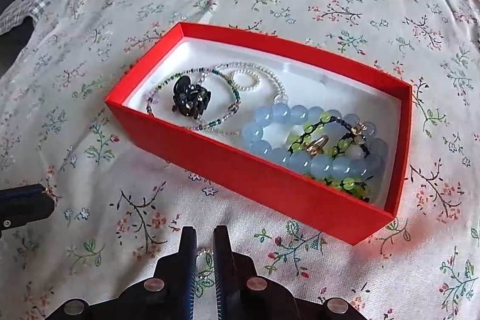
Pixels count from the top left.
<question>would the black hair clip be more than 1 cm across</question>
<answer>Yep.</answer>
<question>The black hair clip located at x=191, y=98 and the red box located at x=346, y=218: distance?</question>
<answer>Straight line: 11 cm.</answer>
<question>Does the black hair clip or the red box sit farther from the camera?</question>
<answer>Farther: the black hair clip</answer>
